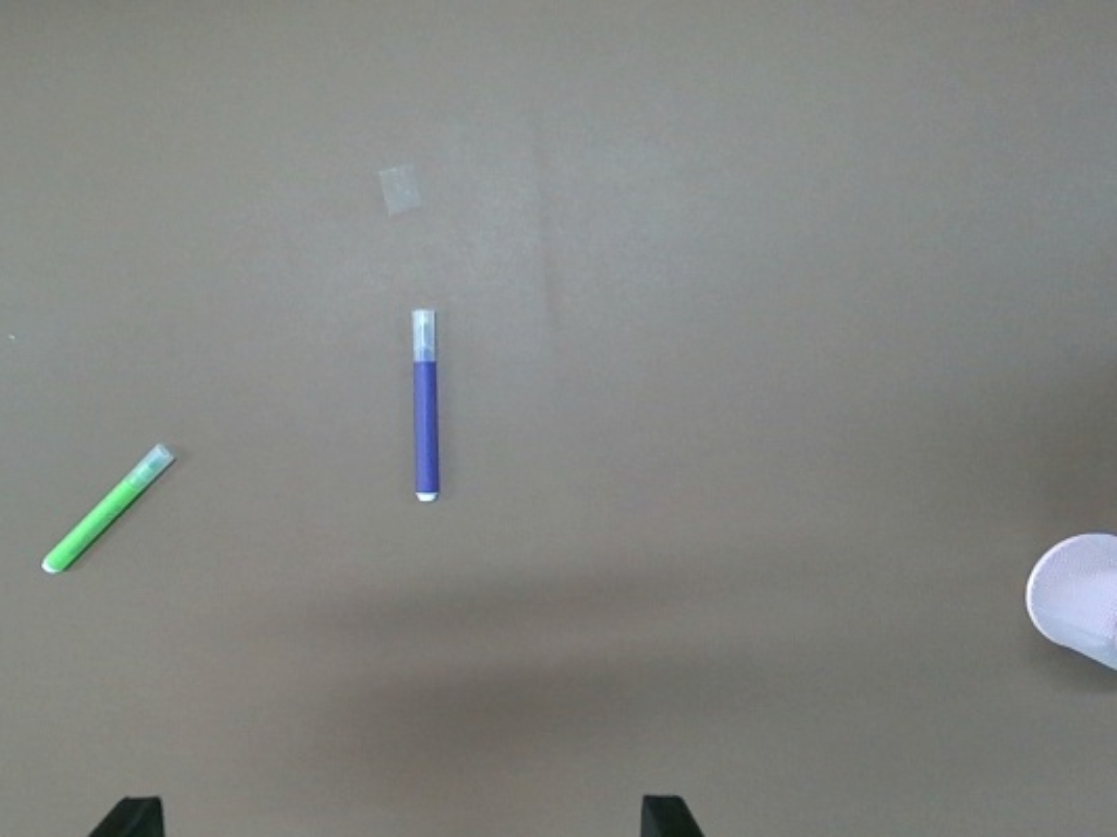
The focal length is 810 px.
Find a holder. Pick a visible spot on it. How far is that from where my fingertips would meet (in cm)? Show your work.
Where the fingertips would meet: at (404, 815), depth ≈ 16.4 cm
Holder: at (1076, 595), depth ≈ 53.7 cm
Forward = object depth − fingertip depth = 53.7 − 16.4 = 37.3 cm
Right of the fingertips ≈ 42.7 cm
Down from the fingertips ≈ -0.5 cm
Total distance = √(forward² + right² + down²) = √(37.3² + 42.7² + (-0.5)²) = 56.7 cm
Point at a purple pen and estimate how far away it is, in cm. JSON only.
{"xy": [424, 408], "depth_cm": 56.4}
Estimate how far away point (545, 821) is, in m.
0.605
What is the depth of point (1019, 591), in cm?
55.1
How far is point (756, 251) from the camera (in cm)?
53.5
